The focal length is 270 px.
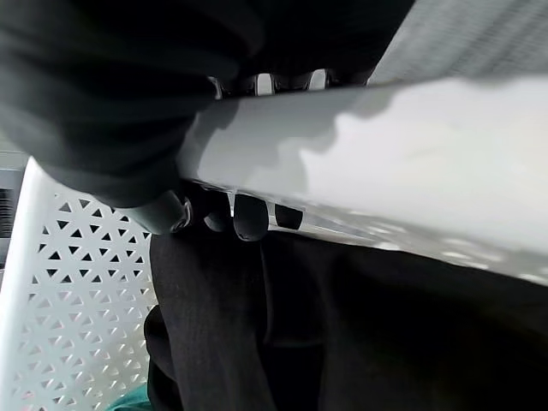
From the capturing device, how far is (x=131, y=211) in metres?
0.078

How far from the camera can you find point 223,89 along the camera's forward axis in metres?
0.079

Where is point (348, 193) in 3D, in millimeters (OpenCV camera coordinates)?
(21, -6, 65)

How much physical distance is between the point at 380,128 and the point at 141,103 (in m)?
0.047

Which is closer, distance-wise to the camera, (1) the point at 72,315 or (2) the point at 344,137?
(2) the point at 344,137

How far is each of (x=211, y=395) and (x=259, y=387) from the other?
27 mm

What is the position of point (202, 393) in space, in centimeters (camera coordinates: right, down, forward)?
(-2.6, 8.0, 12.4)

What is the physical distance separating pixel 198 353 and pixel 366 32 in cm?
13.5

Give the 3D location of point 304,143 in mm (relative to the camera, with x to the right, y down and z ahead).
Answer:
(11, -18, 65)

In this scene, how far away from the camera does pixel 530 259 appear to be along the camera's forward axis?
0.182 feet

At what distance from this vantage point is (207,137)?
81mm

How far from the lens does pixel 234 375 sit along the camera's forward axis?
116 mm

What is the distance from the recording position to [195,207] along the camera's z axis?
10.4cm

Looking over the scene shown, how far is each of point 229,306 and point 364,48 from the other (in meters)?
0.106

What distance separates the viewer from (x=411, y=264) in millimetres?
109

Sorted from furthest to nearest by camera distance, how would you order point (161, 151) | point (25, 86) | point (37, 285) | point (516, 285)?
point (37, 285) > point (516, 285) > point (161, 151) > point (25, 86)

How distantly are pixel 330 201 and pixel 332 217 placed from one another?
0.050 feet

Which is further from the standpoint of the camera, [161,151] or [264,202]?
[264,202]

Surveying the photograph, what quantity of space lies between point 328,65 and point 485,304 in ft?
0.322

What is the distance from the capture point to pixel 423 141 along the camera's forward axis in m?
0.051

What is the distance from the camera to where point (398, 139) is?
0.054 meters

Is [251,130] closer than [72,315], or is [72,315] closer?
[251,130]

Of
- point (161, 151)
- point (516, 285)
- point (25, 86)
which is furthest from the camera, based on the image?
point (516, 285)
